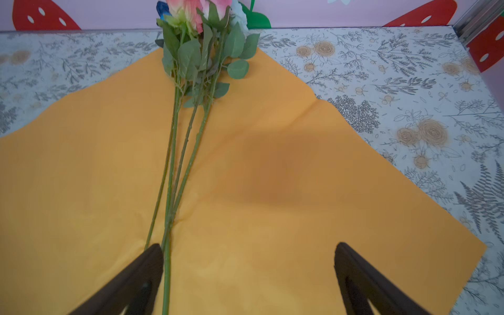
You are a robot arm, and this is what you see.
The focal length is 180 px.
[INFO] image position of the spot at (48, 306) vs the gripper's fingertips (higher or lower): lower
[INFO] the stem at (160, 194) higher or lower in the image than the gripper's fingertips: higher
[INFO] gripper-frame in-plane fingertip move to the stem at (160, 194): left by 12.1 centimeters, down by 7.1 centimeters
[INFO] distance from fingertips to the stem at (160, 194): 19.5 centimeters
